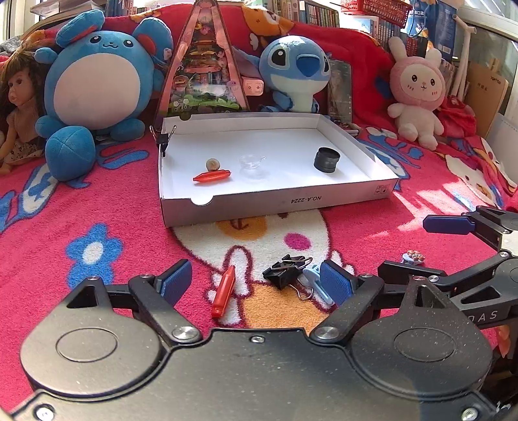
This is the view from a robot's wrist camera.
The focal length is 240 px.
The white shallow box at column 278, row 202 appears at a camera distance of 24.6cm.
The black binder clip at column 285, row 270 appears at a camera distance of 18.7cm.
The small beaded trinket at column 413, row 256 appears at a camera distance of 21.5cm.
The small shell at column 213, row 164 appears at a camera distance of 28.8cm.
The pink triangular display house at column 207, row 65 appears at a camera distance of 36.5cm.
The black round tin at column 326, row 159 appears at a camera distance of 32.8cm.
